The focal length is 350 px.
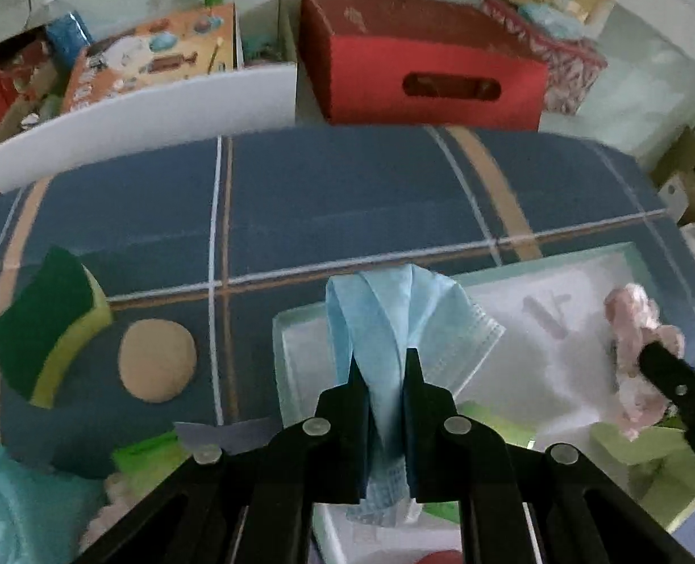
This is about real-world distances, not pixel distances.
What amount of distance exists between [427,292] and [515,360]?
0.117m

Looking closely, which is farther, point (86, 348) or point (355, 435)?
point (86, 348)

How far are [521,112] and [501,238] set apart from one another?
30.9 centimetres

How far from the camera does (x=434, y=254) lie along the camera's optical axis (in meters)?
0.239

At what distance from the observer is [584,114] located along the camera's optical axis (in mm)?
801

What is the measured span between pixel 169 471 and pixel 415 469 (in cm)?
12.6

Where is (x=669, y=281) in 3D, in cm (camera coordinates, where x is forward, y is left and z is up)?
(24.8, -33.2, -0.3)

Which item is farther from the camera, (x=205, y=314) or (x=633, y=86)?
(x=633, y=86)

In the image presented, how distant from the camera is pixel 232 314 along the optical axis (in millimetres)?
206

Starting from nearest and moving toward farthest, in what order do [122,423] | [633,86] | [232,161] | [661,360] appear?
1. [661,360]
2. [122,423]
3. [232,161]
4. [633,86]

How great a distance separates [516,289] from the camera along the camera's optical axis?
227mm

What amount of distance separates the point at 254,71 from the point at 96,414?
1.006 feet

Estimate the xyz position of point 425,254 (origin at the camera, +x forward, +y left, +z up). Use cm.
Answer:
(23.9, -5.5, 1.9)

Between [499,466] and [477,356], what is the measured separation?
0.071m

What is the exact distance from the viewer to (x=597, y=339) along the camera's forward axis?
0.705 feet

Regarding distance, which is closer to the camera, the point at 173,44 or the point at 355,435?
the point at 355,435

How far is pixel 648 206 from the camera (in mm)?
305

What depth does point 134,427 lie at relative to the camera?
165mm

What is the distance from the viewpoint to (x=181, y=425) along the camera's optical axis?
137 millimetres

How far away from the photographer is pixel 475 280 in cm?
20.5

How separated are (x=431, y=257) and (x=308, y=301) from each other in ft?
0.296

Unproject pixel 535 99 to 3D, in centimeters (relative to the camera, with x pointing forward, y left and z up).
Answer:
(41.6, -27.5, 27.4)

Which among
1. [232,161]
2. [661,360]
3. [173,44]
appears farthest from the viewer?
[173,44]
